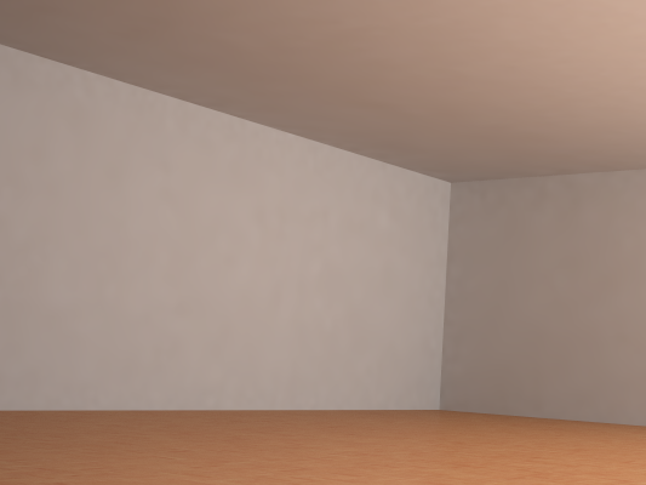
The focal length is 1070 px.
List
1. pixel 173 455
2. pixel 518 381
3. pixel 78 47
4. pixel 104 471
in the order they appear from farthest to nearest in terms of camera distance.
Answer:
pixel 518 381
pixel 78 47
pixel 173 455
pixel 104 471

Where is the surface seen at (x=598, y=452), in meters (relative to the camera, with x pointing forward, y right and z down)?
(9.82, 2.58, 1.97)

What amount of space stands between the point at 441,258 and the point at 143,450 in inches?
450

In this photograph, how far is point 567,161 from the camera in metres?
16.5

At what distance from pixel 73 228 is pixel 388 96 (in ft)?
13.4

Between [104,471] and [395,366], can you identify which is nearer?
[104,471]

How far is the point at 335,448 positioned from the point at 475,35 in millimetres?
4384

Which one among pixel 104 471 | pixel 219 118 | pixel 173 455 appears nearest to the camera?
pixel 104 471

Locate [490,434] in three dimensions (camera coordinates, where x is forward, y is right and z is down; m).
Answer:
(11.89, 1.88, 2.16)

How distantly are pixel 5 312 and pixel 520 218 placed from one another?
29.8 ft

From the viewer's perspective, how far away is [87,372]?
12.9 meters

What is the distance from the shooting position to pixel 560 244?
17.4 m

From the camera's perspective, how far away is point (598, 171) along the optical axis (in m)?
17.1

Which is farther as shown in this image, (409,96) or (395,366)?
(395,366)

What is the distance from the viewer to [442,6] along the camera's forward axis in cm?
996

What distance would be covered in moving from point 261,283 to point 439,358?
15.3 feet

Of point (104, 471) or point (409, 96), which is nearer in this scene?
point (104, 471)

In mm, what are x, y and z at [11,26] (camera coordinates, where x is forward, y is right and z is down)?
(11548, -3187, -2203)

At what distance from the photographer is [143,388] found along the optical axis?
13.6m

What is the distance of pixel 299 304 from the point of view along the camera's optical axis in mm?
15861

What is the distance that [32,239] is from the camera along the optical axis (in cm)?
1244

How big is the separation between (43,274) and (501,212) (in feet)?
27.9

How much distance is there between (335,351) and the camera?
16.4 m
